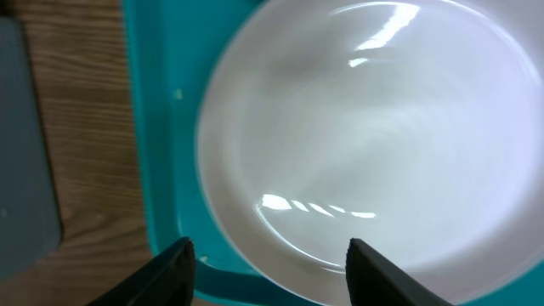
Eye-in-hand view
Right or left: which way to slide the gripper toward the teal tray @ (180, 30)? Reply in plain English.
With the gripper as reference, the teal tray sits to the left.
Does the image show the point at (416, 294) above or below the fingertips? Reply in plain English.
In the image, the point at (416, 294) is below the fingertips.
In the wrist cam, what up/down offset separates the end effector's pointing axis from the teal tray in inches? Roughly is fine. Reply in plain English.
Relative to where the jaws point in the wrist view, the teal tray is 3 inches up.
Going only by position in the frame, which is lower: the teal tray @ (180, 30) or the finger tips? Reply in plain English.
In the frame, the finger tips appear lower than the teal tray @ (180, 30).
